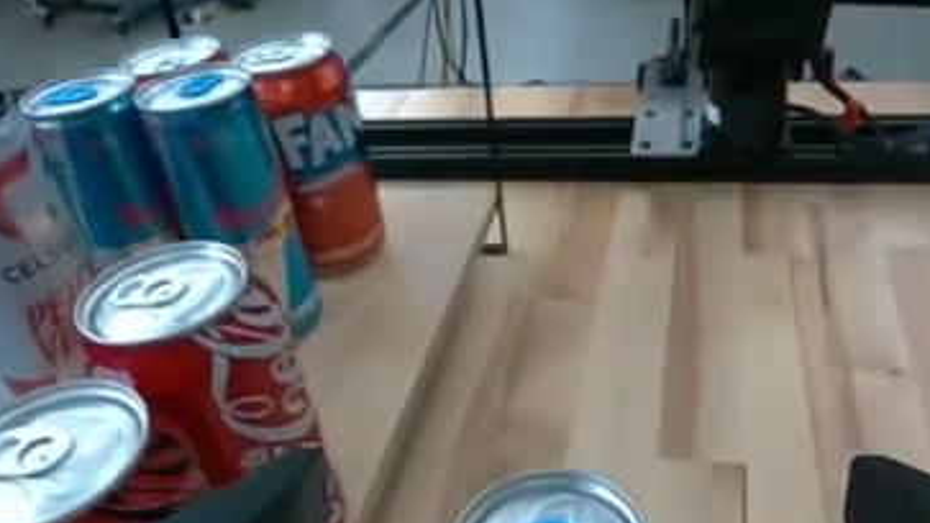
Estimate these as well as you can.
> In the gripper's own frame, what's the up/down move from the current aim to the red can at (293, 65)? No need to be exact. Spell it out.
two inches up
> How far off are the gripper fingertips from the Coca-Cola can at (32, 473)? No need to be exact. Spell it out.
six inches
> Robot, how far forward along the gripper's pointing direction is the red can at (293, 65) from your fingertips? No need to be exact. Spell it out.
thirteen inches
> Do I correct left or right to get aligned with the red can at (293, 65)?
left
